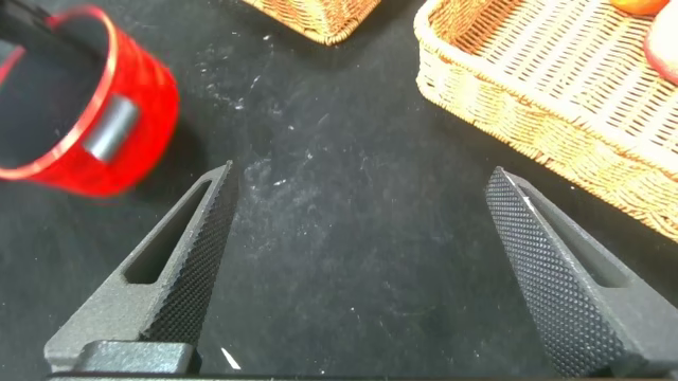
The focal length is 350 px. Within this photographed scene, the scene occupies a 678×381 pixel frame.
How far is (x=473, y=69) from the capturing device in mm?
228

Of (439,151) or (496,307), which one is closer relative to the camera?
(496,307)

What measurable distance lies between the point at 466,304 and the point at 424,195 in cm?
8.7

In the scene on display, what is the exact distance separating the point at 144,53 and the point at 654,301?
0.346 metres

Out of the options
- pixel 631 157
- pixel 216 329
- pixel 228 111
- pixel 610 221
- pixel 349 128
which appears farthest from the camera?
pixel 228 111

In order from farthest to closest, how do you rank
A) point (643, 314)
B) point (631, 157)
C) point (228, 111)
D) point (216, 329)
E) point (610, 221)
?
point (228, 111) > point (216, 329) > point (610, 221) > point (631, 157) > point (643, 314)

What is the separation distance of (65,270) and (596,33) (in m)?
0.533

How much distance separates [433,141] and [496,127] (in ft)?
0.160

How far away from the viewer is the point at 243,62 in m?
0.376

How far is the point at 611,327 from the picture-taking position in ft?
0.227

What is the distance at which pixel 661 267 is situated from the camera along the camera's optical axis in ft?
0.721

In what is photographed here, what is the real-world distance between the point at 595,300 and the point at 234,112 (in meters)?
0.341

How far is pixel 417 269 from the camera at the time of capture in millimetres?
258

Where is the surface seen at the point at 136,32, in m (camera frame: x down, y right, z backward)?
(-0.210, -0.260, -0.441)

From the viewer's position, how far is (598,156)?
8.38 inches

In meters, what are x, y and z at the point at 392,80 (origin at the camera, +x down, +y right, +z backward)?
(-0.105, 0.052, -0.320)

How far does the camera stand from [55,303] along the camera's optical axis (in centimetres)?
32.7

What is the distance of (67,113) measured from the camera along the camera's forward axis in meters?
0.325

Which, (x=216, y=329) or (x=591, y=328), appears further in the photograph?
(x=216, y=329)

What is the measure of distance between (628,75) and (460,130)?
13.3 centimetres

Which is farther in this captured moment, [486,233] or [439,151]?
[439,151]

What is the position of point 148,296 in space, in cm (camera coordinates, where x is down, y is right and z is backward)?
(2.3, -4.2, -7.5)

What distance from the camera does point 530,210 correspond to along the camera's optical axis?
100 mm
